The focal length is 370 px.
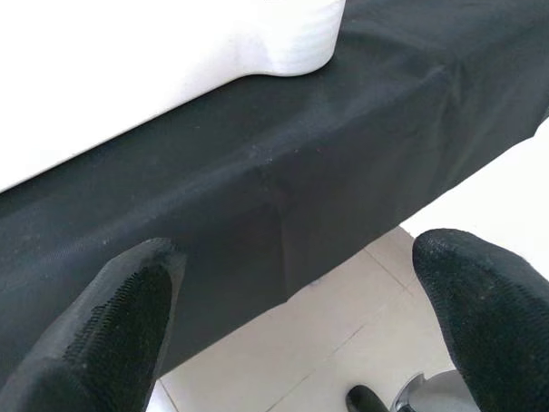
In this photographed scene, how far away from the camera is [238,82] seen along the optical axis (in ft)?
0.687

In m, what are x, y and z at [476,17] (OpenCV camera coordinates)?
(0.133, -0.124, 0.241)

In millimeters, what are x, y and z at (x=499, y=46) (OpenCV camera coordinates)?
(141, -100, 230)

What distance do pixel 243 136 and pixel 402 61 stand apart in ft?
0.360

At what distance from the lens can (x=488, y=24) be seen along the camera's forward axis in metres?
0.236

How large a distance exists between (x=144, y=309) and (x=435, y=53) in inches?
8.67

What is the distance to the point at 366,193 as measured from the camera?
225 mm

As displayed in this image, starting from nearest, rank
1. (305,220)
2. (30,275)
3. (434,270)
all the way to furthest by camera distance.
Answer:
(434,270) → (30,275) → (305,220)

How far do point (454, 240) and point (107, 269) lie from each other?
7.8 centimetres

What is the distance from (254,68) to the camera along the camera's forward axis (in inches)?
7.87

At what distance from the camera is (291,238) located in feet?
0.683

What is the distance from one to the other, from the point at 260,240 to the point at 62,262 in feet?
0.300

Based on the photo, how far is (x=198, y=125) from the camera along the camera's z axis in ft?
0.620

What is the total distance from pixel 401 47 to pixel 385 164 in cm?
7.4

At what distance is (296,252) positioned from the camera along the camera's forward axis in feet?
0.715

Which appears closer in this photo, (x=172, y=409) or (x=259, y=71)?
(x=259, y=71)

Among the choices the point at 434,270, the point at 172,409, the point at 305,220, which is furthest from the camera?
the point at 172,409

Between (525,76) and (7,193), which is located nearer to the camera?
(7,193)

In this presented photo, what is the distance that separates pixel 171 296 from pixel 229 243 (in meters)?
0.093

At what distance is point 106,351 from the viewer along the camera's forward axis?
6.4 cm

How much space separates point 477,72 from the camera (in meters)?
0.225

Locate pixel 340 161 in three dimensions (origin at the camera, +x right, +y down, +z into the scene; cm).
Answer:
(3.6, -2.4, 19.9)

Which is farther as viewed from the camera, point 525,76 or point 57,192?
point 525,76
